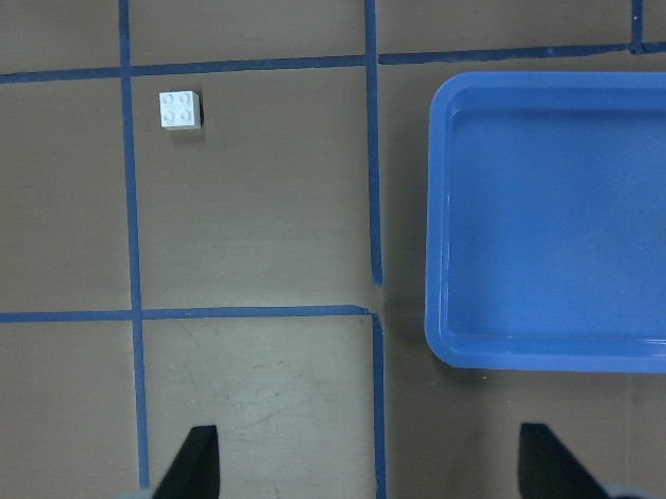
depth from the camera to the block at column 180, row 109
47 centimeters

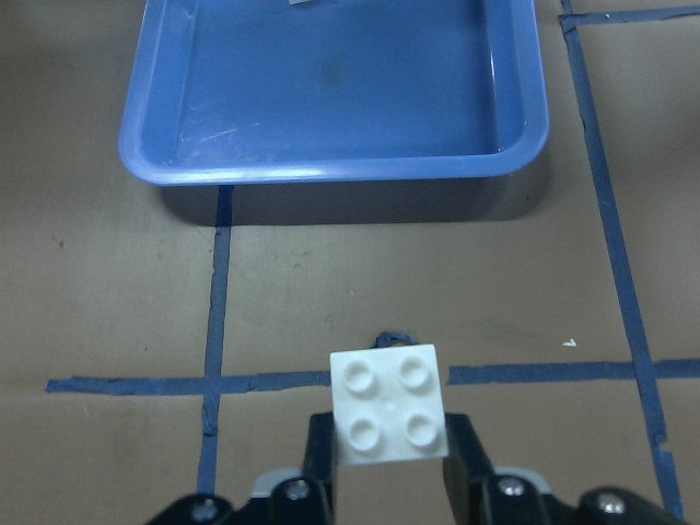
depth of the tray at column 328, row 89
36 centimeters

